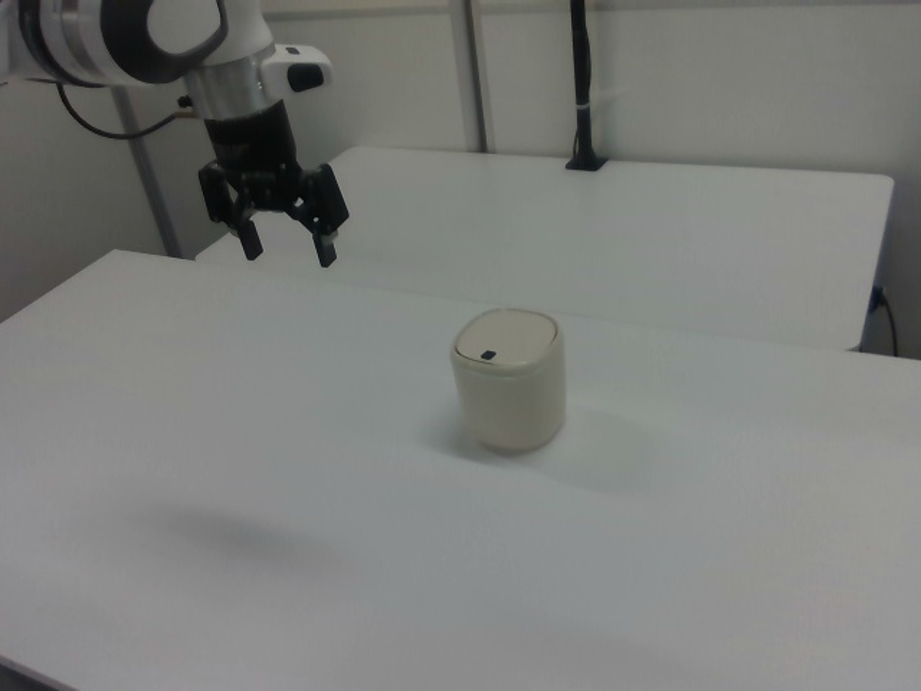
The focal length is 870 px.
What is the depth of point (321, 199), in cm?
82.4
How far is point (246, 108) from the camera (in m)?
0.770
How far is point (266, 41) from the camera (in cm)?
76.7
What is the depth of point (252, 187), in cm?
84.8
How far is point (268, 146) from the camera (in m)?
0.801
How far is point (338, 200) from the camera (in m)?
0.844
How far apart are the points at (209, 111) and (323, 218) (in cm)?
14.0
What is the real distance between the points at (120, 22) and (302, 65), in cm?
17.7
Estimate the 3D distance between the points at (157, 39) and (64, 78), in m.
0.113
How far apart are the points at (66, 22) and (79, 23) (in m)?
0.015
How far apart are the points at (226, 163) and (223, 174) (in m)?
0.057
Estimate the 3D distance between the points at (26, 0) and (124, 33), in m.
0.103
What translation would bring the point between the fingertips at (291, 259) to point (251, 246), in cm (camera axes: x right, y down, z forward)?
-4.3, -1.4, 0.6
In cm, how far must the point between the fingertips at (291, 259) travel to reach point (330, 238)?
6.1
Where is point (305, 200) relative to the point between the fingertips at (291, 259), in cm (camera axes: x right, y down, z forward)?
2.2, -5.4, -4.1
